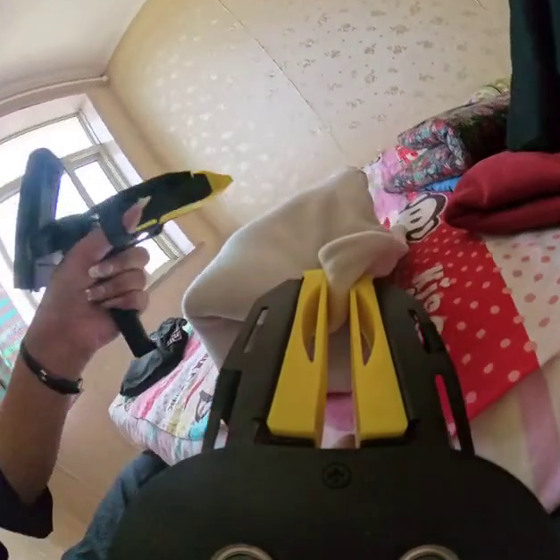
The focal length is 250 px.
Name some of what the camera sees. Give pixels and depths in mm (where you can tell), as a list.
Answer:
- flowered garment (452, 140): 268 mm
- cartoon bed sheet (550, 310): 90 mm
- beige long sleeve (281, 238)

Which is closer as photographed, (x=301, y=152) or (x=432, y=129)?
(x=432, y=129)

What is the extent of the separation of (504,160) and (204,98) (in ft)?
6.63

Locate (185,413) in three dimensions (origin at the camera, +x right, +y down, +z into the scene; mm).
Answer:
(-168, 219, 380)

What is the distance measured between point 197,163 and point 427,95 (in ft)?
5.64

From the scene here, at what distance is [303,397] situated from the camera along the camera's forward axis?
67 mm

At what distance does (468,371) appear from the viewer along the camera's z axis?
0.379 feet

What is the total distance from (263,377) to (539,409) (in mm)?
140

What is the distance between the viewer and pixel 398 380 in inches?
2.55

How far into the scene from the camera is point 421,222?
34.3 centimetres

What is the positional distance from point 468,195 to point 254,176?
1.77 meters

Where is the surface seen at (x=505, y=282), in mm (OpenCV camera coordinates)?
(166, 1, 136)

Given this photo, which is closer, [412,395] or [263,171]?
[412,395]

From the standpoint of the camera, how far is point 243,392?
7.1 centimetres

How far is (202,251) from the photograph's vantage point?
2030 millimetres

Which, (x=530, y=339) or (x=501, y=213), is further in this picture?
(x=501, y=213)

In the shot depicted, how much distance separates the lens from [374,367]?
0.228 feet

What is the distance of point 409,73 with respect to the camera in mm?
991
